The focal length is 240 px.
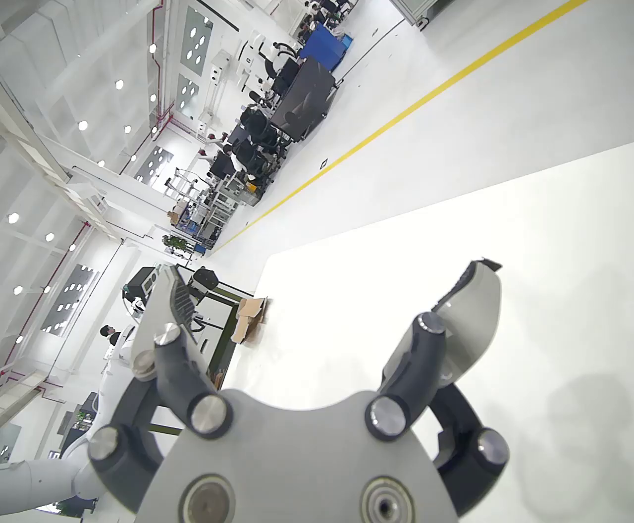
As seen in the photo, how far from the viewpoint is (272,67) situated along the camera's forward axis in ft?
7.947

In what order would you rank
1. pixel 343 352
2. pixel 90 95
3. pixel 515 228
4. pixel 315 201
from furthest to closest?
pixel 90 95 → pixel 315 201 → pixel 343 352 → pixel 515 228

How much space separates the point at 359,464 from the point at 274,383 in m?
0.537

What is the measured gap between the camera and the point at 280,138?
10.382ft

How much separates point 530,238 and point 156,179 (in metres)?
6.026

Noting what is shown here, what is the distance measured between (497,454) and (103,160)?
6458 millimetres

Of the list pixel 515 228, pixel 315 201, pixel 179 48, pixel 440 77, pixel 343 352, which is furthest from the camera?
pixel 179 48

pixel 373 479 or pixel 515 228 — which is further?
pixel 515 228

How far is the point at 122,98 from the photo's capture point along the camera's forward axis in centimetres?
433.0

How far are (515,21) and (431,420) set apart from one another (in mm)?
2102

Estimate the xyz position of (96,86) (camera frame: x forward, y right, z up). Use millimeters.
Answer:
(3653, -3748, 2744)

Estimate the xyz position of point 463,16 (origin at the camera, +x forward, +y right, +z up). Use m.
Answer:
(1.598, 1.111, 1.720)

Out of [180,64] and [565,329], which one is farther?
[180,64]

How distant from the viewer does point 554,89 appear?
91.3 centimetres

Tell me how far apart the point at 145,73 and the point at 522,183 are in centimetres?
647.5

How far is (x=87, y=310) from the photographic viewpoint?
4.359 m

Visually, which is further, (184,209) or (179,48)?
(179,48)

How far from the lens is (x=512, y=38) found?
118.8 centimetres

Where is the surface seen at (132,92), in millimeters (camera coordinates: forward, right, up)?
(4450, -3690, 3121)

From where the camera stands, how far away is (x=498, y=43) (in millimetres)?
1254

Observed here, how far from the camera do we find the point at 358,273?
0.458 metres

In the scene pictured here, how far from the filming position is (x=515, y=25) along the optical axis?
3.961 feet

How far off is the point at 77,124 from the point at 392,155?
529.3 cm
